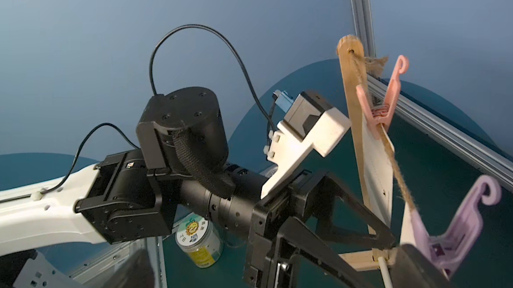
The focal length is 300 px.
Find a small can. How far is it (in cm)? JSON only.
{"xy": [199, 242], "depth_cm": 63.6}
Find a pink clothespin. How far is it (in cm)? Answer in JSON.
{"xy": [393, 91], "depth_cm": 23.9}
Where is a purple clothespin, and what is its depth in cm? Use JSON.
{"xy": [446, 249], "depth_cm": 15.8}
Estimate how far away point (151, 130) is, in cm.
24.5
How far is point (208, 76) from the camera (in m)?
0.688
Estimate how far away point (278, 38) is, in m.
0.719
